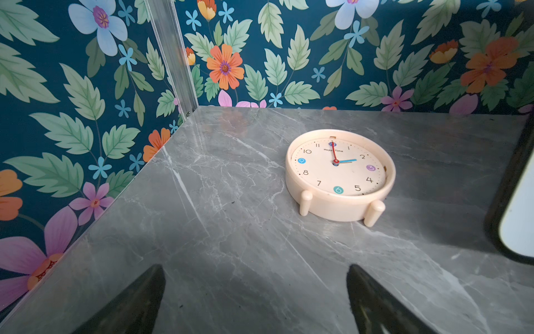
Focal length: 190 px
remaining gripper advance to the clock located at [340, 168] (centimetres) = 14
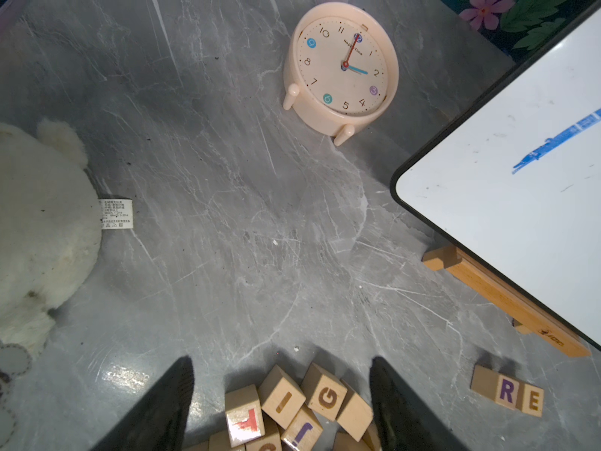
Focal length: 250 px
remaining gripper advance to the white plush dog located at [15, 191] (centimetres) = 7
